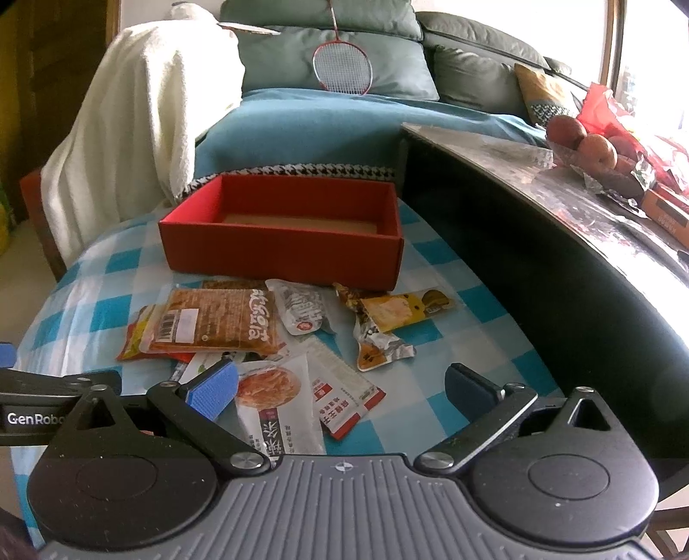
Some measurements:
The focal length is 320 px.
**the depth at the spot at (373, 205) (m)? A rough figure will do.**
0.49 metres.

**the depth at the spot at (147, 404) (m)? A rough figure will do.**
0.08 metres.

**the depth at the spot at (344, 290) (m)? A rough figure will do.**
0.35 metres.

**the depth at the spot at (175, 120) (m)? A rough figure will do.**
0.40 metres.

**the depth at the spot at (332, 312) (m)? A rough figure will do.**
0.34 metres.

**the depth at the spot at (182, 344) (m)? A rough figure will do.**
0.26 metres.

